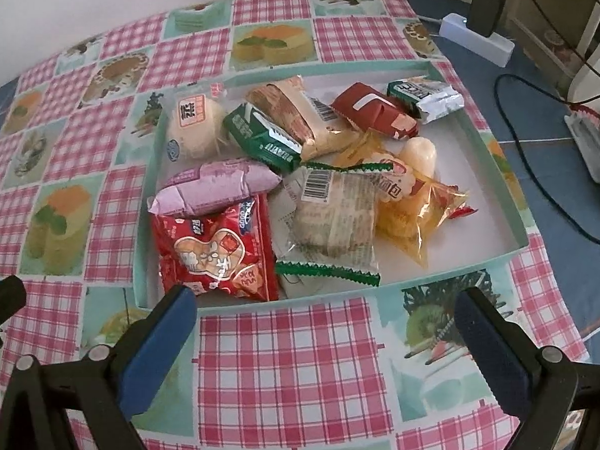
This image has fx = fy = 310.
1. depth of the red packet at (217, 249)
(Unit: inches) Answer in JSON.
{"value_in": 7.2}
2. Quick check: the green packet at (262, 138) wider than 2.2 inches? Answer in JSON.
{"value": false}
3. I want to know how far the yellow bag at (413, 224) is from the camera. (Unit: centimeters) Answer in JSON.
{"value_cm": 19.4}
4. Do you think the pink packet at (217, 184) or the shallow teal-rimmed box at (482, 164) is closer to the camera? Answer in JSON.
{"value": "pink packet"}
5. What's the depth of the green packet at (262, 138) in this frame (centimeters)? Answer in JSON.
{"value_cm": 20.9}
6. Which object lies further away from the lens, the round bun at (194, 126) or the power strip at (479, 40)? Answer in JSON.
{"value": "power strip"}
